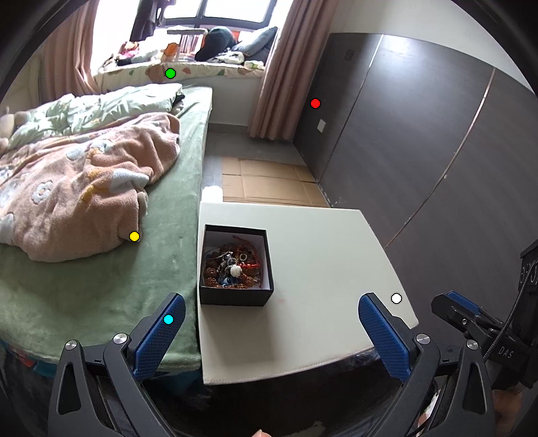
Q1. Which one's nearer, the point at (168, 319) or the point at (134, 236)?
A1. The point at (168, 319)

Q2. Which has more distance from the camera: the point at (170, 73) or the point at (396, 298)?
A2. The point at (170, 73)

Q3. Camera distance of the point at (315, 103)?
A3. 1415 mm

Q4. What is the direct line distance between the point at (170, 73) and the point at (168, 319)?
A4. 1835 mm

